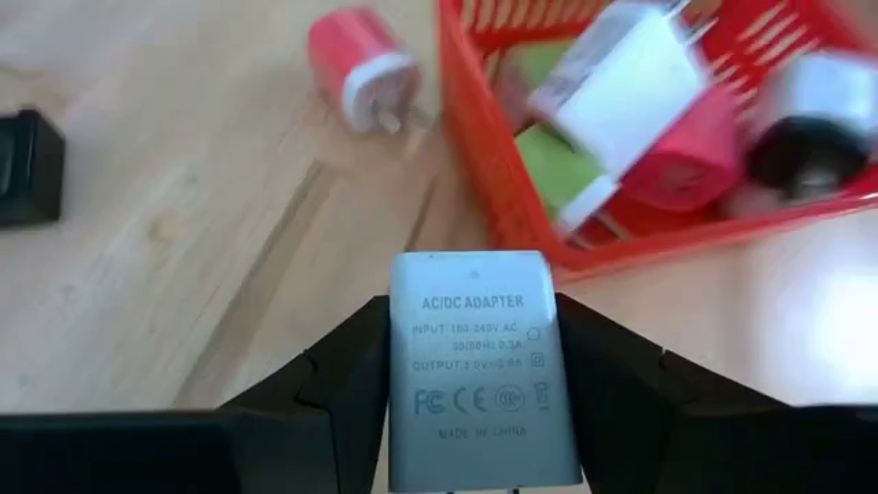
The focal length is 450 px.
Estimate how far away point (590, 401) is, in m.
0.08
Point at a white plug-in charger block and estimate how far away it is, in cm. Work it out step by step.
Location: (483, 437)
Opposite edges: (392, 373), (563, 369)
Size in pixels = √((563 − 392)² + (373 − 369)²) = 171 px
Actual size ≈ 3.4 cm
Distance from the camera = focal length × actual size / size in pixels = 450 × 3.4 / 171 = 8.9 cm
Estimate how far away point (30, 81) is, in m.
0.16
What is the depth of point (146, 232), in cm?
14.4
